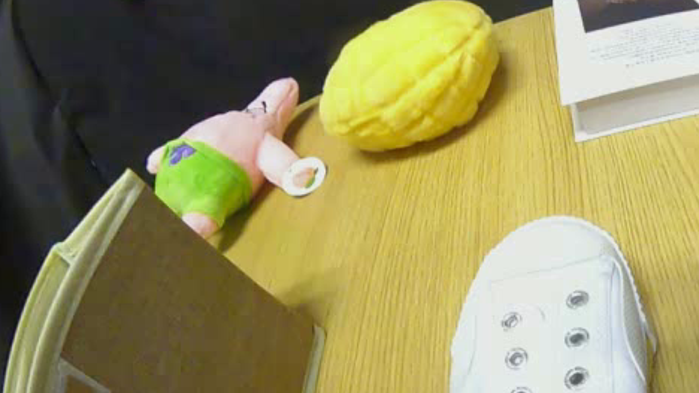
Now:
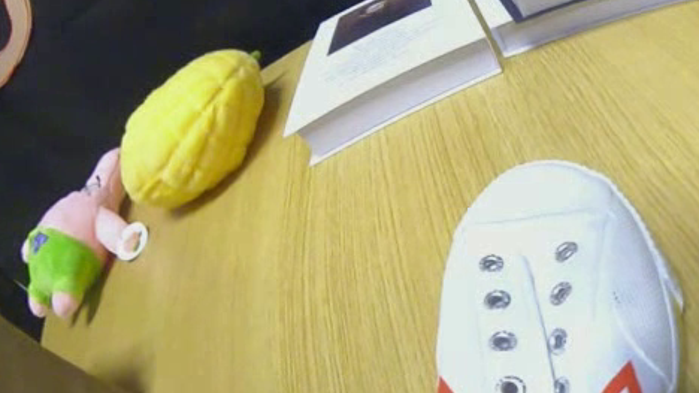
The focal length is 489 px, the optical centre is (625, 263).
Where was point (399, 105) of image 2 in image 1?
[690, 102]
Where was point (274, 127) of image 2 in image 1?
[511, 92]
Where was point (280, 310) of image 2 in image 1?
hidden
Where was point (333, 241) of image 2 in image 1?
[625, 226]
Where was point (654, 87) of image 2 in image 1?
out of view
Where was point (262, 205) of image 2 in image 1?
[508, 170]
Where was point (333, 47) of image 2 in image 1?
[588, 25]
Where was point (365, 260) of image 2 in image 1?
[674, 253]
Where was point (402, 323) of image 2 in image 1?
out of view
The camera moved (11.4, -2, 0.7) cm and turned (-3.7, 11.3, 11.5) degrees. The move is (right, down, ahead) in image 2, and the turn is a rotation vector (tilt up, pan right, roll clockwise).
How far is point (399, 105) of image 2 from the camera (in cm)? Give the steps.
Same point in image 1: (690, 102)
Lens distortion: too large to triangulate
Depth by eye: about 30.4 cm
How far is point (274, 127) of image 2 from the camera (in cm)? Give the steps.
Same point in image 1: (511, 92)
Lens distortion: too large to triangulate
Depth by eye: about 35.5 cm
